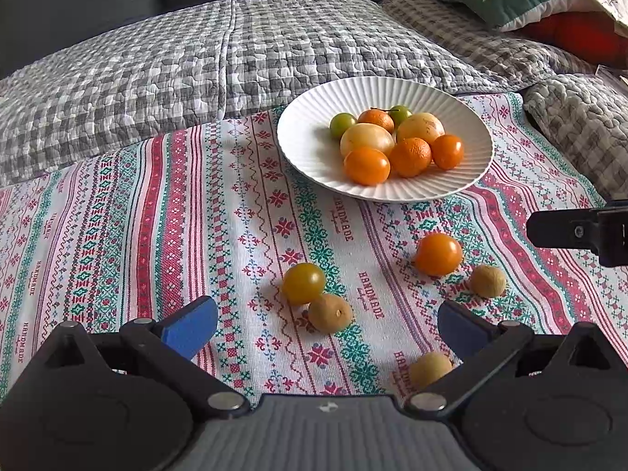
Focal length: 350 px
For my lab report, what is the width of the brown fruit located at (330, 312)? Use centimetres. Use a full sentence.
In reality, the brown fruit located at (330, 312) is 2.7 cm wide.
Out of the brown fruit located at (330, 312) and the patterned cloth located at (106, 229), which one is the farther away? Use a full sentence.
Between the brown fruit located at (330, 312) and the patterned cloth located at (106, 229), the more distant from the lens is the patterned cloth.
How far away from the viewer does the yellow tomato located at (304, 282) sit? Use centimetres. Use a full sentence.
The depth of the yellow tomato located at (304, 282) is 23.4 cm.
